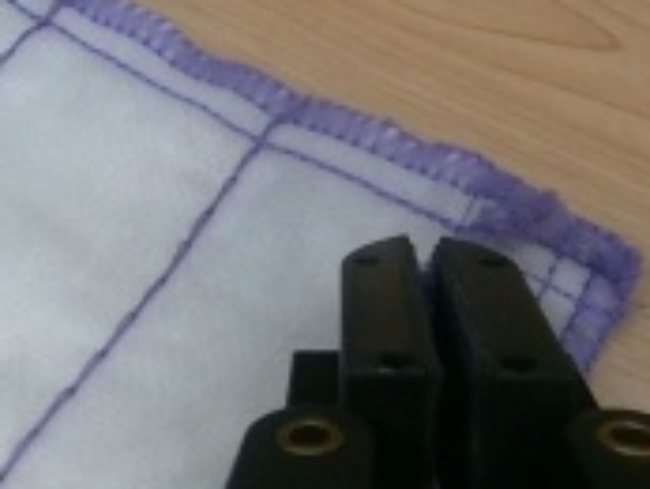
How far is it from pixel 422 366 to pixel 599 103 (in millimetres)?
85

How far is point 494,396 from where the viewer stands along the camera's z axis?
71 millimetres

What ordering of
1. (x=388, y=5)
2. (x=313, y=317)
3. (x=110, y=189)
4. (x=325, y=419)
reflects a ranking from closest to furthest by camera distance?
(x=325, y=419) < (x=313, y=317) < (x=110, y=189) < (x=388, y=5)

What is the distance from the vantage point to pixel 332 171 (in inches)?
4.68

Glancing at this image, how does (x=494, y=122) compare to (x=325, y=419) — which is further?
(x=494, y=122)

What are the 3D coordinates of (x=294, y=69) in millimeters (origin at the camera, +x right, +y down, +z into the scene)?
(-5, -31, 145)

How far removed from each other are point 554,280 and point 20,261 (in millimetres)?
78

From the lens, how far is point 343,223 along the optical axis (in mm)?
113

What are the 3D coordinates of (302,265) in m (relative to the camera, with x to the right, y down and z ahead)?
(-0.003, 0.003, 0.109)

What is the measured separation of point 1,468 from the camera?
0.358 feet

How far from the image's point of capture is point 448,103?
0.463ft

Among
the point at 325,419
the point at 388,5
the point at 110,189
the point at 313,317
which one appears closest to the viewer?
the point at 325,419

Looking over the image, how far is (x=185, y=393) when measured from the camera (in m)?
0.100

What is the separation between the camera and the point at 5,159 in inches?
5.27

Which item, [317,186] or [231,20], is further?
[231,20]

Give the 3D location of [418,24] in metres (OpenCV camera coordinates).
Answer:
(0.017, -0.040, 0.150)

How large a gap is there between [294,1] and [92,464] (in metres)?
0.090

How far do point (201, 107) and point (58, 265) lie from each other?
0.118 ft

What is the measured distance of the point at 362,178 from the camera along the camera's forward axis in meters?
0.118

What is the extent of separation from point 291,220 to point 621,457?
0.198 feet

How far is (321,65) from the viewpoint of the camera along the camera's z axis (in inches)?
5.73

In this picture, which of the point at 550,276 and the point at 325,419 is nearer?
the point at 325,419
